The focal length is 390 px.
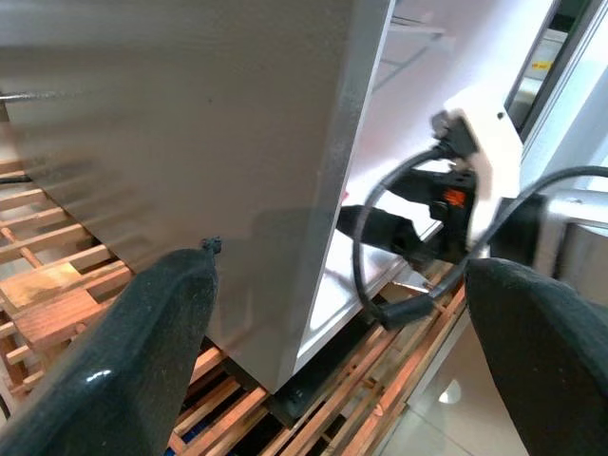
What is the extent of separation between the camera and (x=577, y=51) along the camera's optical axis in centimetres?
40.3

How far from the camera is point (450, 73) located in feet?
1.577

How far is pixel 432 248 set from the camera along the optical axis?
274mm

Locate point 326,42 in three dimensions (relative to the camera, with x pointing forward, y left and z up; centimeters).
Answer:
(14.8, -0.8, 7.2)

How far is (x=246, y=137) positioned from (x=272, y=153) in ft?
0.055

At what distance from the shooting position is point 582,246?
212mm

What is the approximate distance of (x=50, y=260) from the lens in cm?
36.9

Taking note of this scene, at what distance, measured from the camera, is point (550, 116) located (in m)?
0.437

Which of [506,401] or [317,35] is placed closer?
[506,401]

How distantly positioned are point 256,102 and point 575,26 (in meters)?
0.402

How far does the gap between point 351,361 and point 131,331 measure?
0.998 feet

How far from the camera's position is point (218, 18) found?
172 mm

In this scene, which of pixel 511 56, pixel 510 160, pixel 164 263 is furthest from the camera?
pixel 511 56

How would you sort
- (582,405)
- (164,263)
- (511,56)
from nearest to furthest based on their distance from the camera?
(582,405) → (164,263) → (511,56)

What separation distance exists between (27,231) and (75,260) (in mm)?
93

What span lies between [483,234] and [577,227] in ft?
0.157

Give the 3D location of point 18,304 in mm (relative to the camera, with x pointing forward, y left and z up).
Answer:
(291, 216, -57)

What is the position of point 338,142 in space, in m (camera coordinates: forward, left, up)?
(0.168, -0.015, 0.038)

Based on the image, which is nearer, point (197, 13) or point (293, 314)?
point (197, 13)

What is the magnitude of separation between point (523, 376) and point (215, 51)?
176 millimetres

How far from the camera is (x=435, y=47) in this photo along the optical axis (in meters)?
0.470

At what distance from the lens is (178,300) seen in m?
0.072

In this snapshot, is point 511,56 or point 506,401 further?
point 511,56
